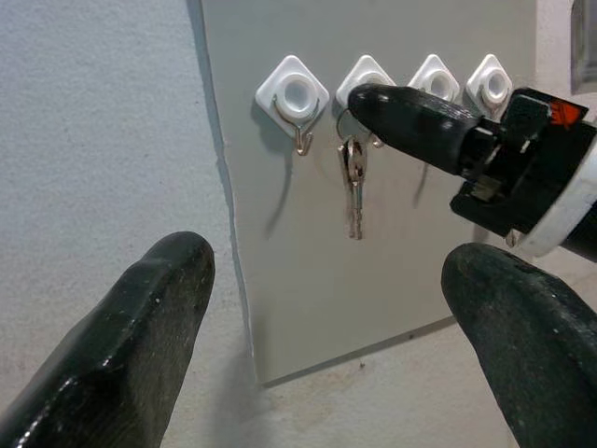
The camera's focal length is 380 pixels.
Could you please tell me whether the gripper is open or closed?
It is open.
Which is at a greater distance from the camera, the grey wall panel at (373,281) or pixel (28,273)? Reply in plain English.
The grey wall panel at (373,281), by depth.
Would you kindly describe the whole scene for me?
The view shows a grey panel against a pale wall, with a row of four white diamond-shaped hooks along its upper part. Some keys hang from one of the hooks. Black gripper fingers reach into the view from the left and right sides.
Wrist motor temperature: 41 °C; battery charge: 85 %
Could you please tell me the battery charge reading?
85 %
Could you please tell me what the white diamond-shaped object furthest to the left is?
It is a white wall hook with a metal hook hanging from it.
